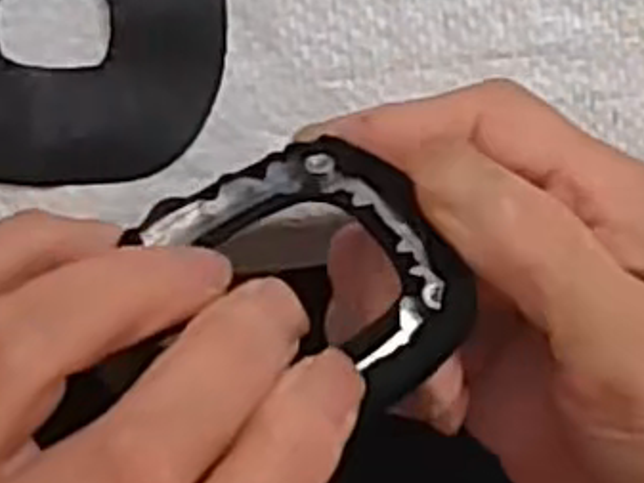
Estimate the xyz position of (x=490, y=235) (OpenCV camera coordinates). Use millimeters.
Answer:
(31, -1, 220)

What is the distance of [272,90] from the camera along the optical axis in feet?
1.006

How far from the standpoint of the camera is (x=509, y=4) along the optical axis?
31.0 cm

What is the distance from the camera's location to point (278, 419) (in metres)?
0.199

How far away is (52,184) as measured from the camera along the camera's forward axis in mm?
303

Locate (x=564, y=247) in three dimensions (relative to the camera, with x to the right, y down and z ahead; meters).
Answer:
(0.045, 0.001, 0.220)

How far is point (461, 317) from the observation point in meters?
0.225

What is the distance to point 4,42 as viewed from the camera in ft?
0.977

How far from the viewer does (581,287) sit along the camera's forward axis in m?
0.219

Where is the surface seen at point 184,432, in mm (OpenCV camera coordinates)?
(-21, 30, 190)

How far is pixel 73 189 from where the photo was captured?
1.009 ft

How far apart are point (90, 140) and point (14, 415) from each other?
4.83 inches

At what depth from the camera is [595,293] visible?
8.63 inches
